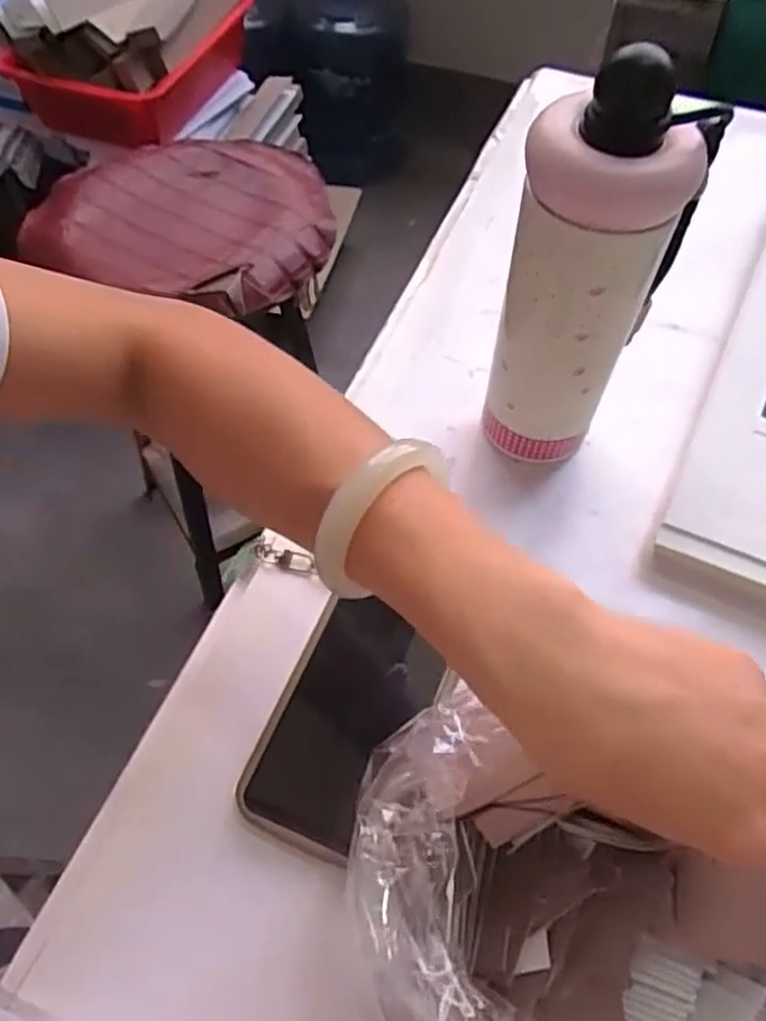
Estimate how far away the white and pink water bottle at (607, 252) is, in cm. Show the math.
Edges: (664, 48), (498, 450)
True size ≈ 23.8 cm
Size in the image = √((664 - 498)² + (450 - 48)²) = 435 px
Focal length ≈ 760 px
Depth = focal length · true size / size in the image = 760 · 23.8 / 435 = 41.6 cm
